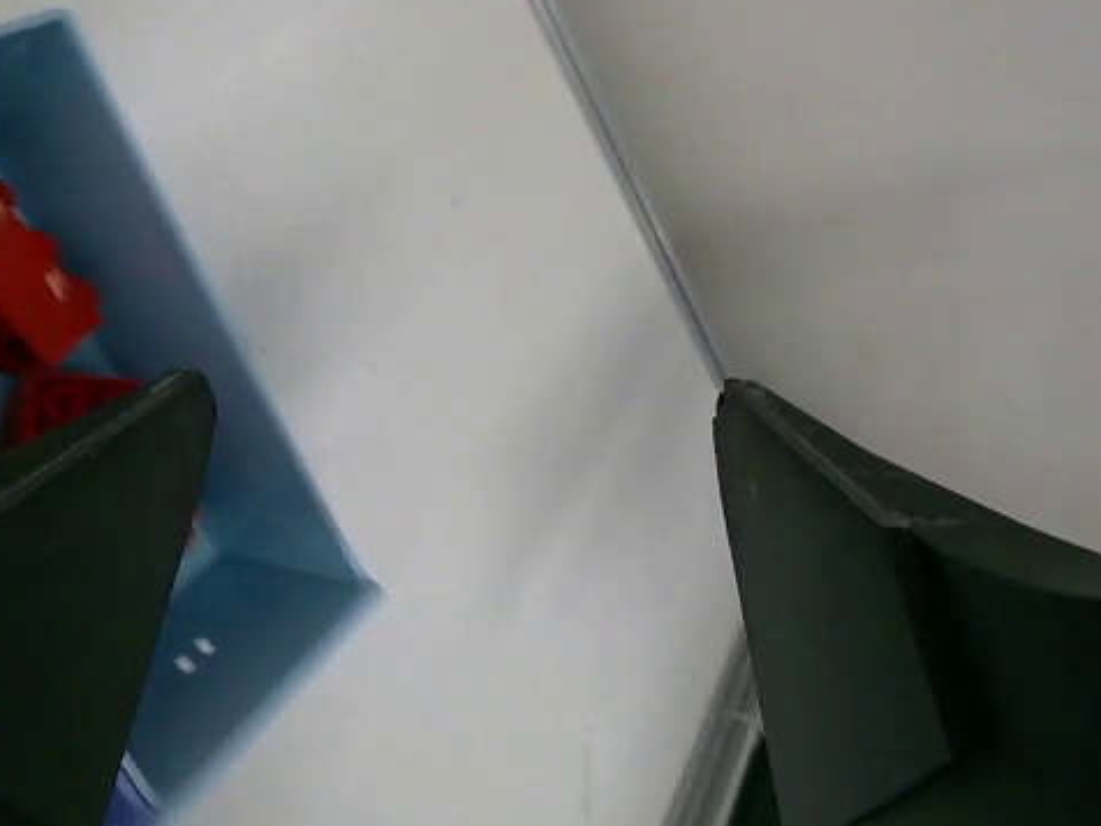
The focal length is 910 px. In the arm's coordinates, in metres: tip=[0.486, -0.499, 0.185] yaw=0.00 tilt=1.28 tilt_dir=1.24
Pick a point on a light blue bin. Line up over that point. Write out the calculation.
Light blue bin: pixel (269, 586)
Going straight down, the gripper lands at: (44, 446)
Error right in the image ≈ 0.055 m
Error up in the image ≈ -0.038 m
Image right, in the arm's axes = (cos(yaw), sin(yaw)) = (cos(0.00), sin(0.00)) = (1.000, 0.000)
Image up, in the arm's axes = (-sin(yaw), cos(yaw)) = (0.000, 1.000)
Move = error right * image right + error up * image up = 0.055 * (1.000, 0.000) + (-0.038) * (0.000, 1.000) = (0.055, -0.038) m
Target = tip + move = (0.486, -0.499) + (0.055, -0.038) = (0.541, -0.537) m
Length of the move = sqrt(0.055^2 + (-0.038)^2) = 0.067 m
Already lined up (within 0.02 m)? 0.067 >= 0.02, so no
